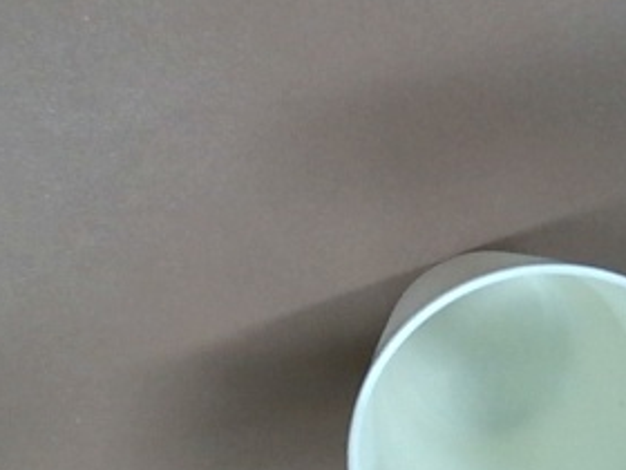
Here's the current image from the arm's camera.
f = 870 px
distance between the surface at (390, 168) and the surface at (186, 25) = 69 mm
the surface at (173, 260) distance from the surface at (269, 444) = 60 mm
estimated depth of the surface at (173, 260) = 247 mm
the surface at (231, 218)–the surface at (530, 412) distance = 100 mm
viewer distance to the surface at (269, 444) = 254 mm
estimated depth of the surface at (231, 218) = 246 mm
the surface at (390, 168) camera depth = 243 mm
